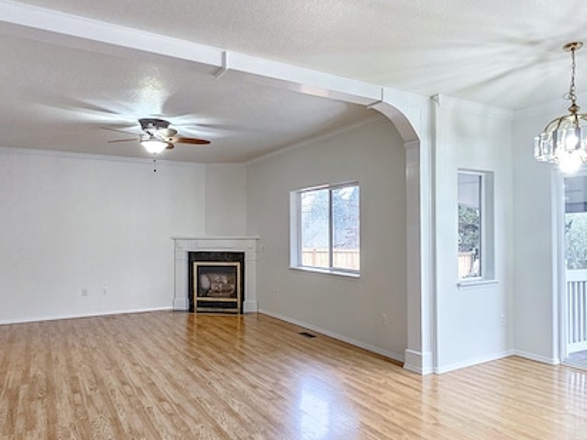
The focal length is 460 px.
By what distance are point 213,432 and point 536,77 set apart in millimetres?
3796

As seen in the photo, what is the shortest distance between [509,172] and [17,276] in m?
7.13

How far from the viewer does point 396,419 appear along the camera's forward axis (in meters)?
3.32

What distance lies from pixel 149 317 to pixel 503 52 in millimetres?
6418

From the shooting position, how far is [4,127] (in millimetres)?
6066

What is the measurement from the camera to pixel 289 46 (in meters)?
3.34

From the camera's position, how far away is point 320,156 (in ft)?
21.0

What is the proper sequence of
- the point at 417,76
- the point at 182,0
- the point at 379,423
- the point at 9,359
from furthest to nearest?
the point at 9,359, the point at 417,76, the point at 379,423, the point at 182,0

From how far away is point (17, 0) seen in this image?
2.79 metres

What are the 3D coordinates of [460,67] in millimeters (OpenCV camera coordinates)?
(1354, -1225, 3671)

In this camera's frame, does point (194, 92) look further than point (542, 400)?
Yes

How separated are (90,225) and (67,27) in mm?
5496

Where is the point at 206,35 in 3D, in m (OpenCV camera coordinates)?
(-0.57, -1.23, 3.20)

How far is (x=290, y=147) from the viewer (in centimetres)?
711

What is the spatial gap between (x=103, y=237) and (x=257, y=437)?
5.83 m

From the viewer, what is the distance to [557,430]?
9.86 ft

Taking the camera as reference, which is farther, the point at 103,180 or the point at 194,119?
the point at 103,180

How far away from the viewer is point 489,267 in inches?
194

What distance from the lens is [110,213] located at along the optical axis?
8092mm

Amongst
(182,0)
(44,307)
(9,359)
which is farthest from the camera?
(44,307)

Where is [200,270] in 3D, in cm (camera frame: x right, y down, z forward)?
(-162, 91, 842)

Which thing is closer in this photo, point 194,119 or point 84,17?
point 84,17

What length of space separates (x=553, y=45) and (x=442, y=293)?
7.84 feet
